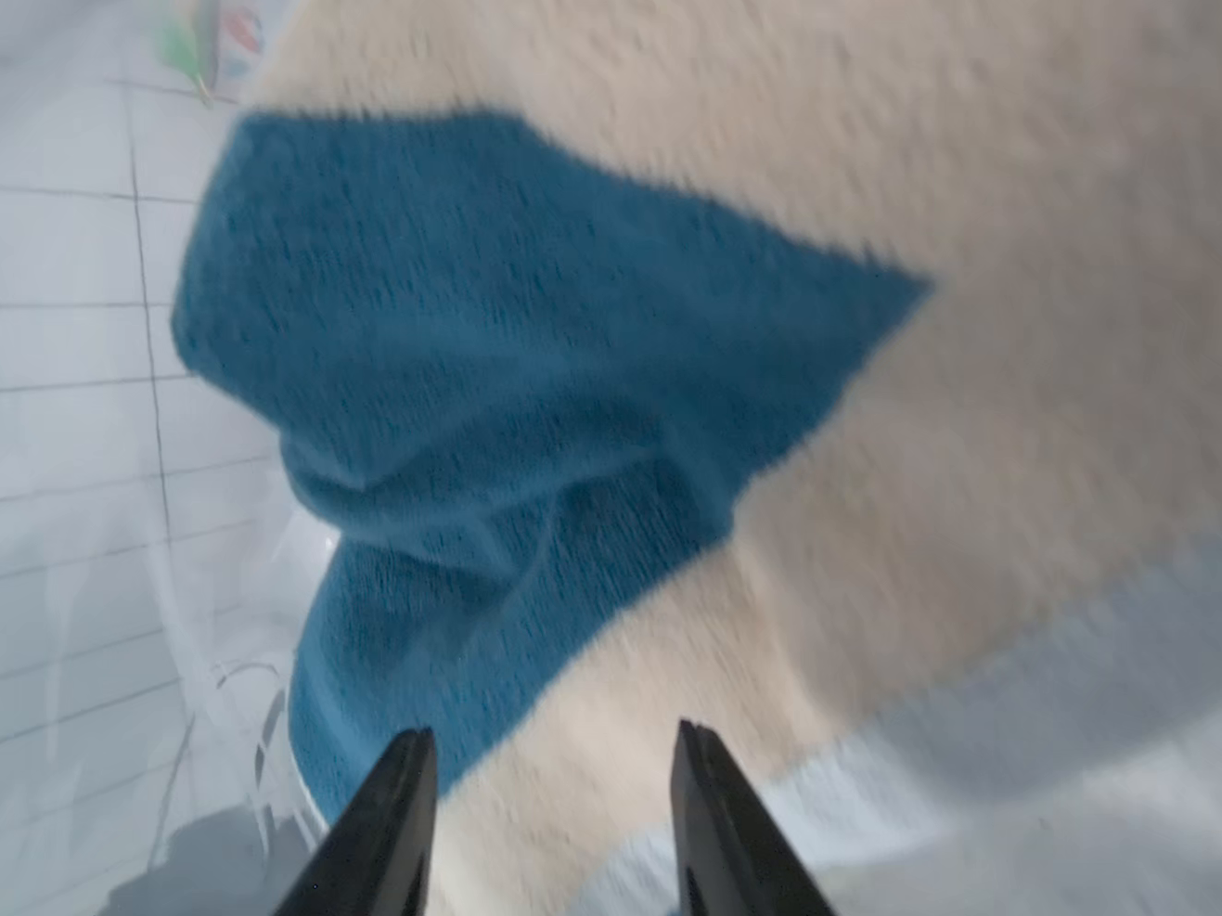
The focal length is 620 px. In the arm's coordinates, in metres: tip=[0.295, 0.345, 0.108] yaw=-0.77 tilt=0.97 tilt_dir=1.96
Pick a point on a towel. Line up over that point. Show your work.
Towel: pixel (643, 134)
Going straight down, the gripper lands at: (723, 679)
Gap right in the image ≈ 0.010 m (measured parallel to the ground, though from here the point appears left of the landing spot)
Gap up in the image ≈ 0.085 m
Image right, in the arm's axes = (cos(yaw), sin(yaw)) = (cos(-0.77), sin(-0.77)) = (0.718, -0.696)
Image up, in the arm's axes = (-sin(yaw), cos(yaw)) = (0.696, 0.718)
Move = gap right × image right + gap up × image up = 0.010 × (0.718, -0.696) + 0.085 × (0.696, 0.718) = (0.066, 0.054) m
Goal = tip + move = (0.295, 0.345) + (0.066, 0.054) = (0.361, 0.399) m
Distance to move = √(0.066² + 0.054²) = 0.085 m
Already lined up (within 0.02 m)? 0.085 ≥ 0.02, so no
